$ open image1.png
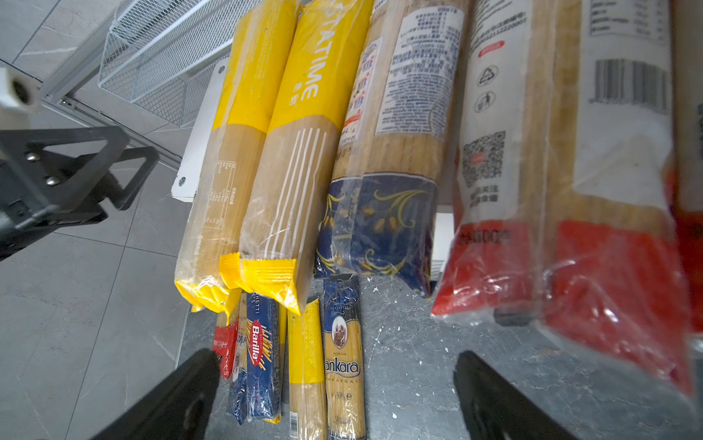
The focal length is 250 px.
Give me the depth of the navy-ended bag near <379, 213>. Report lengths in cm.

13.3cm

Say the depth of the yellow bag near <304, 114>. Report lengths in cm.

18.1cm

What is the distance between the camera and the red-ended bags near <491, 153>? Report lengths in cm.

11.6cm

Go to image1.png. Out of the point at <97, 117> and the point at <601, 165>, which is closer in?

the point at <601, 165>

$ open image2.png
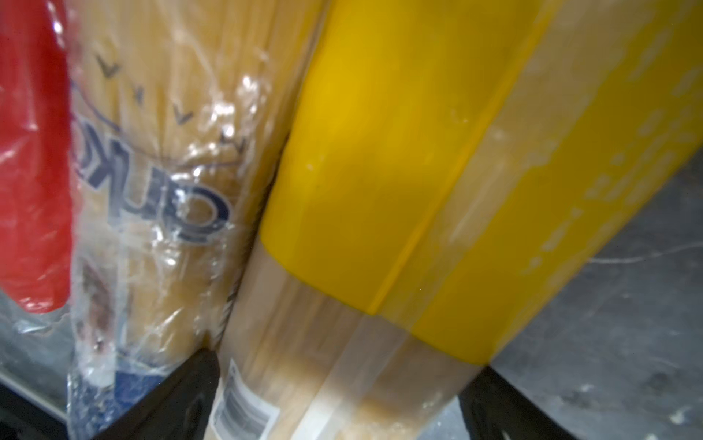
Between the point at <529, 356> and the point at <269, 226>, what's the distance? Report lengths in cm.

10.0cm

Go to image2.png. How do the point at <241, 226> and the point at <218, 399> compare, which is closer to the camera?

the point at <241, 226>

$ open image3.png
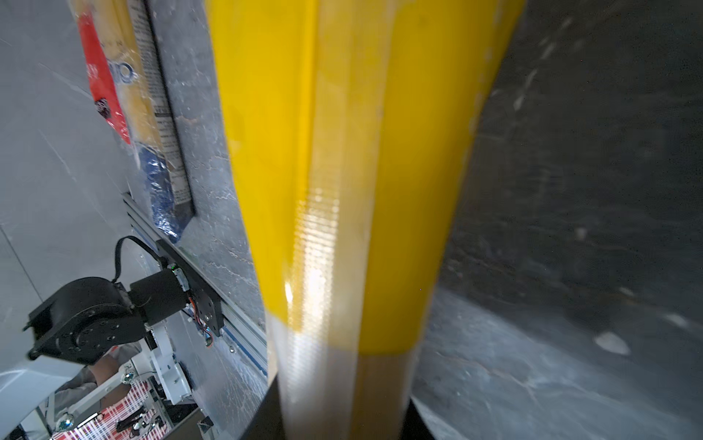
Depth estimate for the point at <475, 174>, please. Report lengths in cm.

9.3cm

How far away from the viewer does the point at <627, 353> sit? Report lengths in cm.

8.0cm

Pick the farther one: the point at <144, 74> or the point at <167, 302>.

the point at <167, 302>

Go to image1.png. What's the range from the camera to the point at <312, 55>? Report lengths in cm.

20.1cm

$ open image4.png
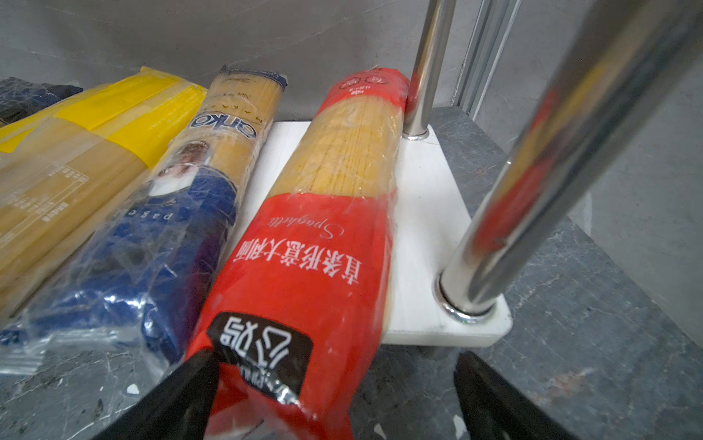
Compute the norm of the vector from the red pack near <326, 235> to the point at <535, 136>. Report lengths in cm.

7.5cm

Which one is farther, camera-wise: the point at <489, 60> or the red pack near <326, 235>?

the point at <489, 60>

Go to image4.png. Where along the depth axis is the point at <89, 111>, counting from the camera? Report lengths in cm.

18.6cm

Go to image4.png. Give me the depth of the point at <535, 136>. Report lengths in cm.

7.0cm

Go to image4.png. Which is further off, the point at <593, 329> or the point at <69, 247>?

the point at <593, 329>

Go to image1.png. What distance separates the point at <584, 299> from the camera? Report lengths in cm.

8.7cm

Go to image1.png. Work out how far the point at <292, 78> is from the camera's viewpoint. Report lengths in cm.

21.2cm

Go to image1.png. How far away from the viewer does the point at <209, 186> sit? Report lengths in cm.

20.8cm

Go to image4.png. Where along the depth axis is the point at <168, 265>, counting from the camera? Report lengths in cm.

10.4cm

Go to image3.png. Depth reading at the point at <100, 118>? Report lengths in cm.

48.7cm

